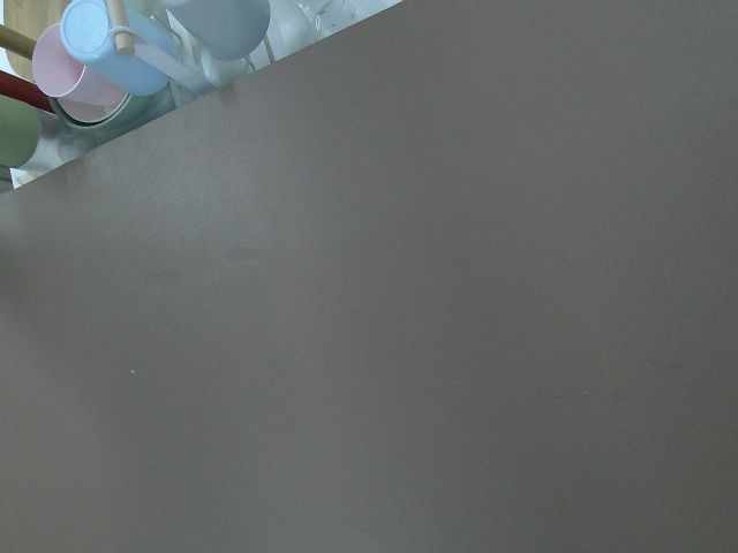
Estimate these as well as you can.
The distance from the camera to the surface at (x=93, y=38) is 44.6 centimetres.
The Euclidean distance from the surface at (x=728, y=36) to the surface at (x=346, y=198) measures 28.9 centimetres.
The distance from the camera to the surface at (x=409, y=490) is 41.7 centimetres.
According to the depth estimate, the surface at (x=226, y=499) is 46.7 centimetres from the camera.
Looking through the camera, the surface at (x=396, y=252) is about 42.4 centimetres away.
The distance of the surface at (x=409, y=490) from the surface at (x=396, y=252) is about 18.6 centimetres.
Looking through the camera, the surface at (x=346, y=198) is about 43.8 centimetres away.
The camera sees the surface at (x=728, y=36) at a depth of 35.6 centimetres.
